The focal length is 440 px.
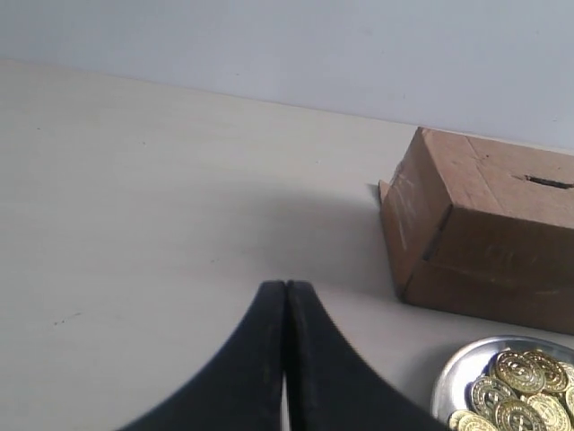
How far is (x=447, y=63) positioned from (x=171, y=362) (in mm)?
566

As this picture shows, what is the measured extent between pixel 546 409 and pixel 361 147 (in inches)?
14.80

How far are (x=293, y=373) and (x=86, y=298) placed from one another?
28.0cm

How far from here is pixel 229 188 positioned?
1.547 feet

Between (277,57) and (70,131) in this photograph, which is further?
(277,57)

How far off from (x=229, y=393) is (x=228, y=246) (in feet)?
1.091

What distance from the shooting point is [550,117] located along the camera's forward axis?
0.710m

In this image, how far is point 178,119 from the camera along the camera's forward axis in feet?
1.900

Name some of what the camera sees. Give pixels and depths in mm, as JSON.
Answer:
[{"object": "box", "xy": [484, 241], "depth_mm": 328}]

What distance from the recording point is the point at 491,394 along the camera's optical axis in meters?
0.307

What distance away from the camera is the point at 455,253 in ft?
1.102

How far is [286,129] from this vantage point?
0.610m

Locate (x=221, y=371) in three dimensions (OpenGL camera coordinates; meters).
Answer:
(-0.011, -0.029, -0.074)

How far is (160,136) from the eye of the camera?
0.534m

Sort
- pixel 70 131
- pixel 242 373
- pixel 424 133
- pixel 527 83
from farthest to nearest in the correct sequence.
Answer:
pixel 527 83 > pixel 70 131 > pixel 424 133 > pixel 242 373

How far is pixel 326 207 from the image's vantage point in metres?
0.474

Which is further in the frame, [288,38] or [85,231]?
[288,38]

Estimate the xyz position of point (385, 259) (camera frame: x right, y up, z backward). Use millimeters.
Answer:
(95, -61, -420)
